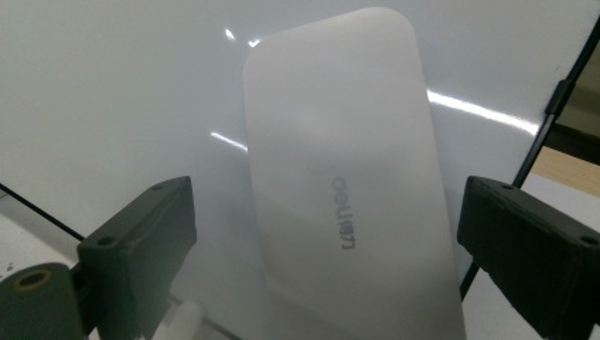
What is the depth value of the surface at (x=126, y=148)?
(a) 0.257m
(b) 0.152m
-> b
Estimate how far from the lens the surface at (x=214, y=258) is.
(a) 0.038m
(b) 0.138m
(c) 0.020m
(d) 0.072m
-> b
The surface at (x=54, y=167) and the surface at (x=337, y=174): distance?
(a) 0.155m
(b) 0.299m
-> a
From this vantage point, how far off is the surface at (x=238, y=160)?
(a) 0.232m
(b) 0.136m
-> b
